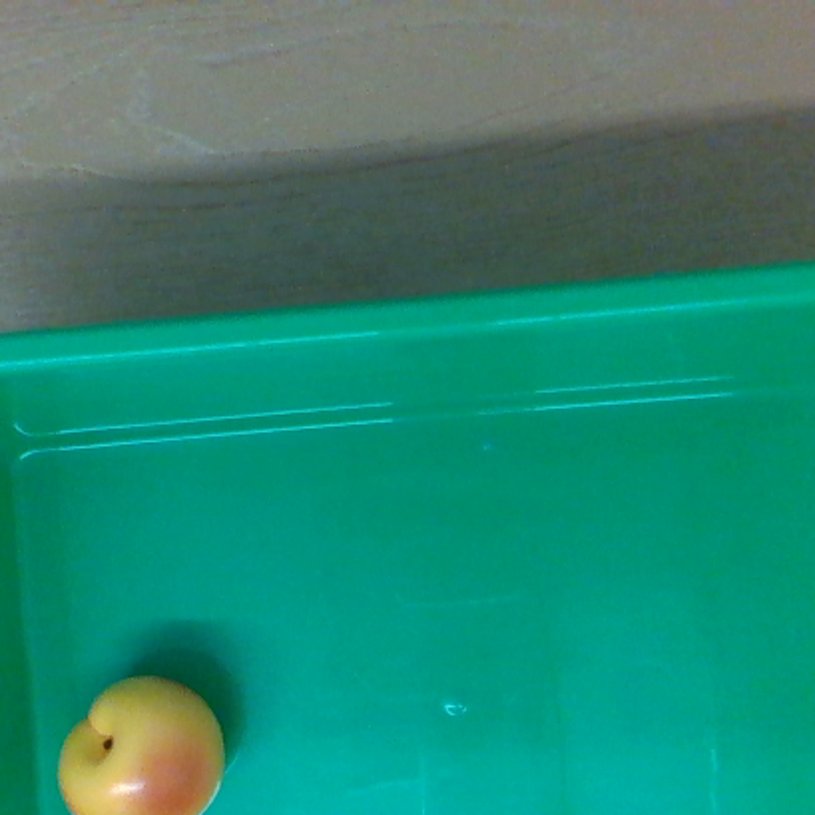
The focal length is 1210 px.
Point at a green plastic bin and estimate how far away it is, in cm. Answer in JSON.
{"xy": [281, 339], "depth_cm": 35.4}
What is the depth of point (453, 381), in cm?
43.6
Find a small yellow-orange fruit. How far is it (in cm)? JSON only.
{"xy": [144, 758], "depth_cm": 44.0}
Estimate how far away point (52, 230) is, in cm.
48.7
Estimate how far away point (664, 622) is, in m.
0.476
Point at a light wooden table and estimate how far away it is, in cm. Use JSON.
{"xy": [86, 120], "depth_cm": 48.3}
